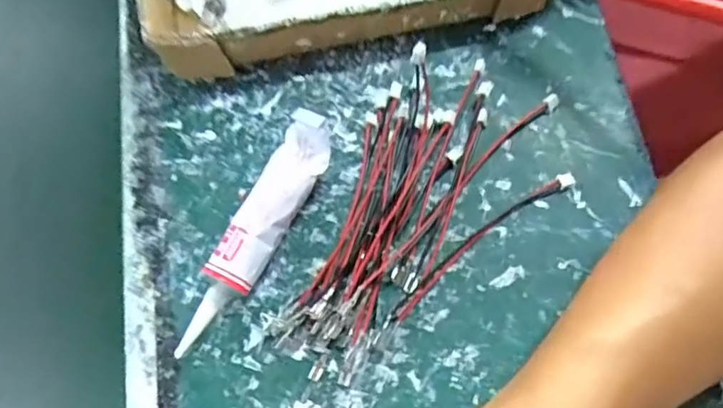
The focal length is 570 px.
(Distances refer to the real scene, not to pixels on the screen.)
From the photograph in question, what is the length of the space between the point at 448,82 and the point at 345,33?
0.214 ft

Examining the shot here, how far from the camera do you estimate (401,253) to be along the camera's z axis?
0.29 metres

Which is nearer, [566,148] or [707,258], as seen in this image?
[707,258]

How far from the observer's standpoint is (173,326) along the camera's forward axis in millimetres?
298

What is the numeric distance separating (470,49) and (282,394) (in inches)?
8.45

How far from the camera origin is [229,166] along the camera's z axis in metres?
0.32

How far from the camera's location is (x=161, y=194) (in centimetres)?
32.0

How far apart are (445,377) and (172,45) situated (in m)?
0.22

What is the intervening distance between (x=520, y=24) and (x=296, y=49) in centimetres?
13.1

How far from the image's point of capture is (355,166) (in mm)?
312

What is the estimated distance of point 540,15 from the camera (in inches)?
12.87

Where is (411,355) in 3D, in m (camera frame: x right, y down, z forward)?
(0.025, 0.075, 0.280)

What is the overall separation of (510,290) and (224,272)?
5.59 inches

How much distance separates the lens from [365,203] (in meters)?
0.30

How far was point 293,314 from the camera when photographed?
28.3 cm

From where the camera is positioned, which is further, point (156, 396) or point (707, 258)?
point (156, 396)

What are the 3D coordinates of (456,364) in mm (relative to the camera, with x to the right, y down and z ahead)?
(47, 78, 277)

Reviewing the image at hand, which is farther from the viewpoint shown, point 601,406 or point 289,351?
point 289,351

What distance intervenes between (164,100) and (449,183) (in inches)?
6.86

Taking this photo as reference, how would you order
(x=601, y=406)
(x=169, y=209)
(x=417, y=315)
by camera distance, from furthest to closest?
(x=169, y=209), (x=417, y=315), (x=601, y=406)

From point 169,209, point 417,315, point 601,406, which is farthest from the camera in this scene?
point 169,209

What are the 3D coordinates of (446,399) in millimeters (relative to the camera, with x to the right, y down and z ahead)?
(41, 94, 273)

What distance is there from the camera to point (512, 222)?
0.29 meters
